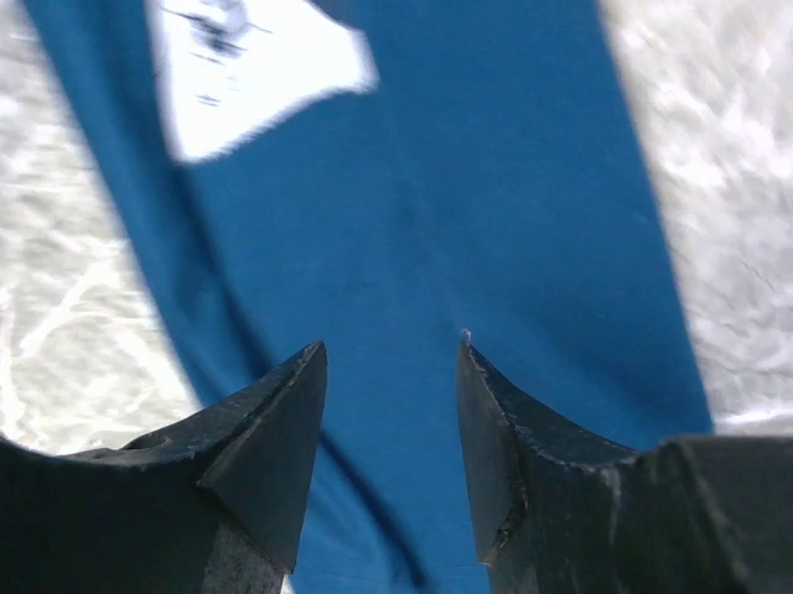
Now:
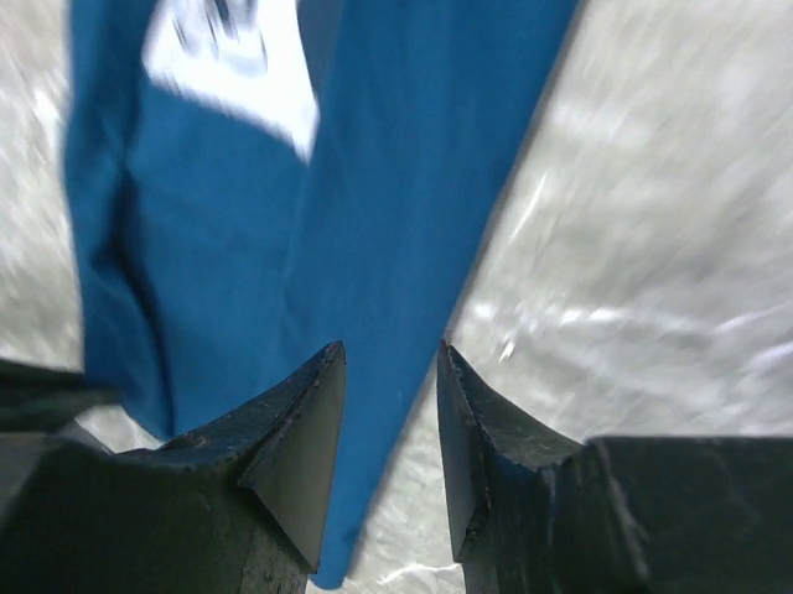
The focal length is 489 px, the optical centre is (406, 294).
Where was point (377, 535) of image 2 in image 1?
hidden
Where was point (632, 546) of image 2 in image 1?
on the gripper
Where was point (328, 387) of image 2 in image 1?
on the gripper
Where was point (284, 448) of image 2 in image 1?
on the gripper
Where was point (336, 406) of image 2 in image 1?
on the gripper
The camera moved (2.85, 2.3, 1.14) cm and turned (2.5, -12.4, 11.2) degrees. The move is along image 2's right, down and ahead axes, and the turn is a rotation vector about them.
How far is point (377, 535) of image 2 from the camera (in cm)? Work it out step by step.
In image 1: hidden, so can't triangulate
Depth ≈ 29.6 cm
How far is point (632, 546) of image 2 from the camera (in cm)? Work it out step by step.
In image 1: it moves with the camera, so can't triangulate
Depth ≈ 3.0 cm
